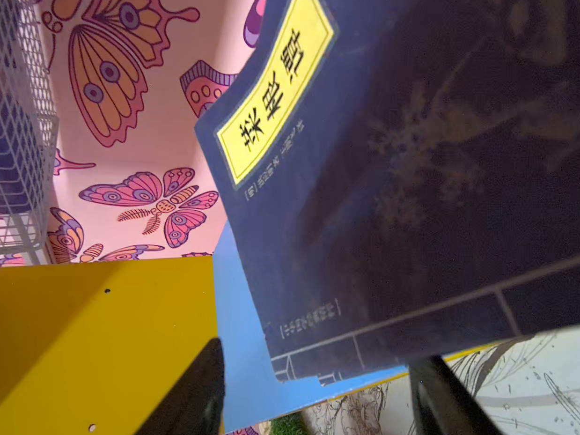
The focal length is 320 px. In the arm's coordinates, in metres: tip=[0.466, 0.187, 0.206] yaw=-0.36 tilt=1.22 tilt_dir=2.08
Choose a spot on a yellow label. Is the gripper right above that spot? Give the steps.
Yellow label: at (249, 132)
Going straight down, the gripper lands at: (363, 345)
Error right in the picture ~ -0.050 m
Error up in the picture ~ 0.078 m
Picture right, in the arm's axes = (cos(yaw), sin(yaw)) = (cos(-0.36), sin(-0.36)) = (0.936, -0.352)
Picture up, in the arm's axes = (-sin(yaw), cos(yaw)) = (0.352, 0.936)
Move = error right * picture right + error up * picture up = -0.050 * (0.936, -0.352) + 0.078 * (0.352, 0.936) = (-0.019, 0.091) m
Target = tip + move = (0.466, 0.187) + (-0.019, 0.091) = (0.447, 0.278) m
Distance to move = sqrt((-0.019)**2 + 0.091**2) = 0.093 m
Lined up (within 0.02 m)? 0.093 >= 0.02, so no
